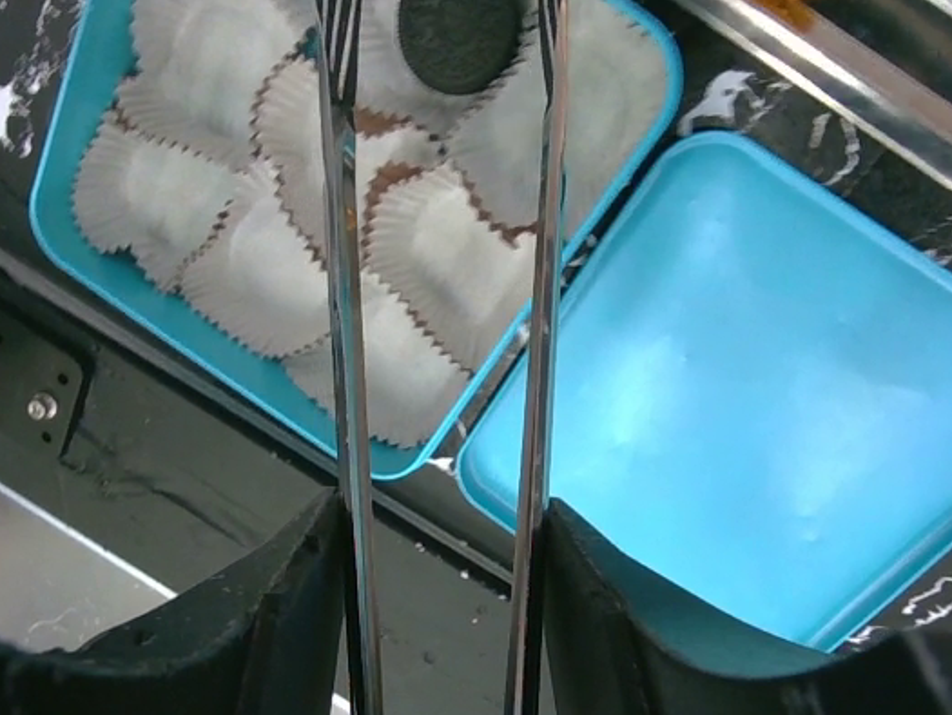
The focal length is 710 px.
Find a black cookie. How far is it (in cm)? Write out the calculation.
Location: (457, 24)
Opposite edges: (399, 37), (519, 37)
Size in pixels = 519 − 399 = 120 px
Physical size ≈ 4.4 cm
Distance = focal length × physical size ÷ size in pixels = 710 × 4.4 ÷ 120 = 26.0 cm
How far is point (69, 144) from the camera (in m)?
0.272
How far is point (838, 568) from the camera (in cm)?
30.6
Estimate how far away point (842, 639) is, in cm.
31.3
